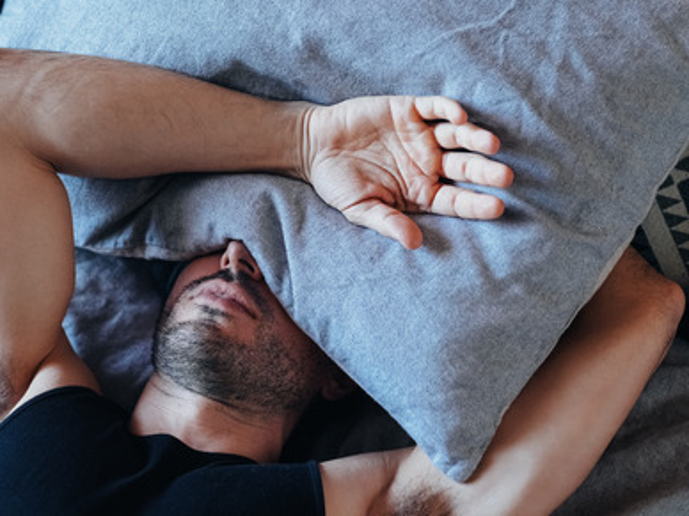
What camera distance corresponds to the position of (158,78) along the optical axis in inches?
40.0

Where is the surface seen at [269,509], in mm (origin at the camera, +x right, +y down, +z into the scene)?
(-74, 248, 916)

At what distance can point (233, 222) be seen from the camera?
1016 millimetres

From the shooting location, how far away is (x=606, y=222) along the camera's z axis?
0.94m

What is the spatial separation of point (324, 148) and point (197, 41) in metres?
0.18

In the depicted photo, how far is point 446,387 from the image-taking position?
0.90 m

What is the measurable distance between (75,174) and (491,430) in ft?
1.77

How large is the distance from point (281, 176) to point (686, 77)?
41cm

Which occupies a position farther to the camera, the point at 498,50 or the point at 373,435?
the point at 373,435

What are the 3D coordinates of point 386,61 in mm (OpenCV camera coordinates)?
(40, -198, 977)

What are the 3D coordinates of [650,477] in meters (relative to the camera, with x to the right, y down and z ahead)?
(0.33, 0.24, 1.05)

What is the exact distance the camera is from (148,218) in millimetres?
1087

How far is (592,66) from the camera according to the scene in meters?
0.93

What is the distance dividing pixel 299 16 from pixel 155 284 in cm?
42

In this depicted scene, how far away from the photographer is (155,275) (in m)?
1.21

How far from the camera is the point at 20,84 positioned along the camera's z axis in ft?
3.38

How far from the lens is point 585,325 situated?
3.44 feet

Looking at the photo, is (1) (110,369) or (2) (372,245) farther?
(1) (110,369)

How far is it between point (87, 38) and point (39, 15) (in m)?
0.10

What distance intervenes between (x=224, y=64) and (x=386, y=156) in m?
0.20
